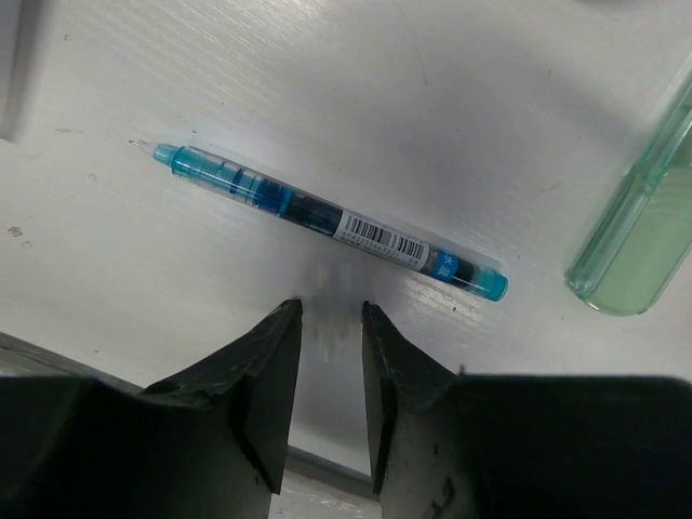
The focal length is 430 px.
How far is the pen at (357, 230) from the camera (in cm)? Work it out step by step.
Physical size ≈ 12.3 cm
Edge pixels: (135, 140), (505, 291)
Apparent size = √((505 − 135)² + (291 − 140)²) = 400 px
Depth = focal length × physical size / apparent size = 430 × 12.3 / 400 = 13.2 cm
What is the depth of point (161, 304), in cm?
14.8
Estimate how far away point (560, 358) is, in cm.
15.9
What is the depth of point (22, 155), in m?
0.125
